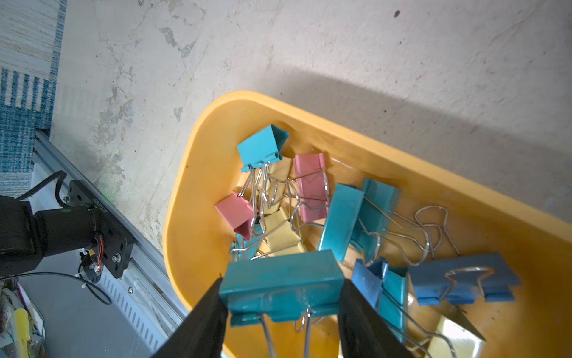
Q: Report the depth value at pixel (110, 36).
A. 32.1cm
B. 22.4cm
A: A.
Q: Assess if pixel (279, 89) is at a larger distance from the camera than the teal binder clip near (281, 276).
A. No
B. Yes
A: B.
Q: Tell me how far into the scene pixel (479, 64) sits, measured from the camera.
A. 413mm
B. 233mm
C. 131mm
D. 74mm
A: C.
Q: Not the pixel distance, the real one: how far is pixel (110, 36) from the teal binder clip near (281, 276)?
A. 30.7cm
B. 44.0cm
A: B.
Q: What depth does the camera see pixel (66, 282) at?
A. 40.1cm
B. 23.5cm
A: A.
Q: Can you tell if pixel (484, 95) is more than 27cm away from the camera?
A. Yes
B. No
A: B.
